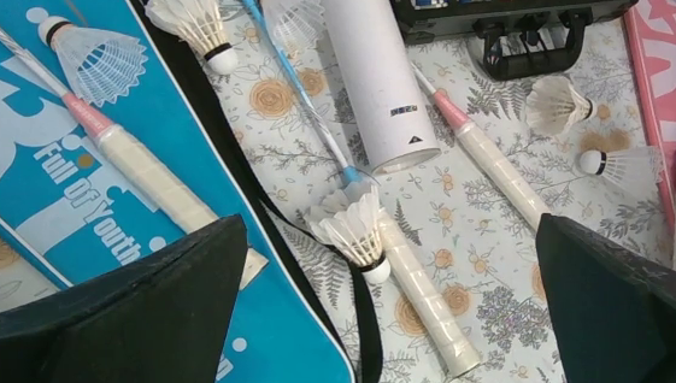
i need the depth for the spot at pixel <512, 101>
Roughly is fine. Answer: 557 mm
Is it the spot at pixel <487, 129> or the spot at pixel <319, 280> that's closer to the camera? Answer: the spot at pixel <319, 280>
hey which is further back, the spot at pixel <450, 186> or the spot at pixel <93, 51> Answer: the spot at pixel <450, 186>
